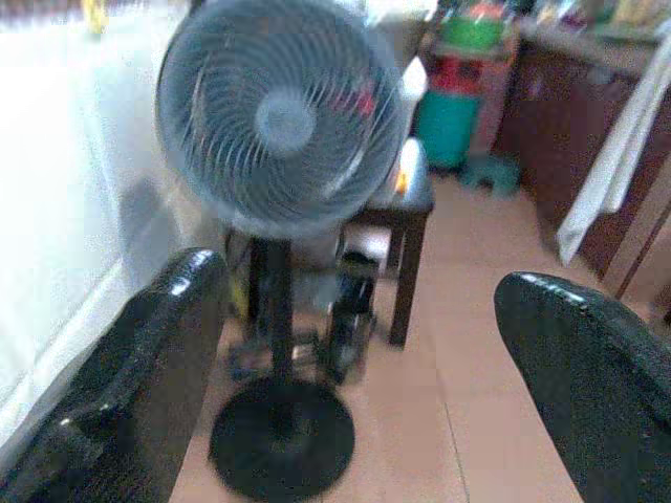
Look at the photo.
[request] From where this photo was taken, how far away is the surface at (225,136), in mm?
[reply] 438 mm
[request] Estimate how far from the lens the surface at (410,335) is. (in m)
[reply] 1.104 m
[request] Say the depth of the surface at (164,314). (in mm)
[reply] 70 mm
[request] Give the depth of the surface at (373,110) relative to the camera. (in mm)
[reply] 436 mm
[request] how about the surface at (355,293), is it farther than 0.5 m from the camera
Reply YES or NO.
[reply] YES
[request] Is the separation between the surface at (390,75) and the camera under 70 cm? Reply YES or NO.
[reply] YES
